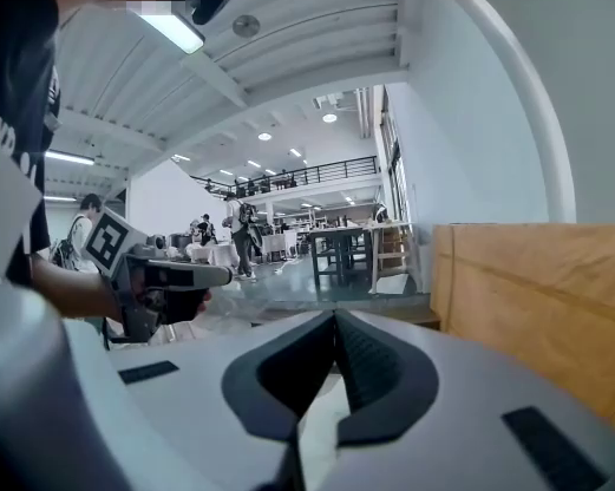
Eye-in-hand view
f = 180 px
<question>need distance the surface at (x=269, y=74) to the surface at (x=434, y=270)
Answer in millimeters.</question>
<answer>~2774 mm.</answer>
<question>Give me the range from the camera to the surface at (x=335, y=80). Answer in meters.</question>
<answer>~1.420 m.</answer>
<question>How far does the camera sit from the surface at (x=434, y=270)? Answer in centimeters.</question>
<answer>~138.8 cm.</answer>
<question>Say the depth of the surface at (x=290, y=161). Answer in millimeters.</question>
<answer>~6356 mm.</answer>
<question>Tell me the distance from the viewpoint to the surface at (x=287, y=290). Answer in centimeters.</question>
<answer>~246.5 cm.</answer>
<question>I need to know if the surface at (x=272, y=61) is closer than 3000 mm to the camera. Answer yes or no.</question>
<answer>Yes.</answer>
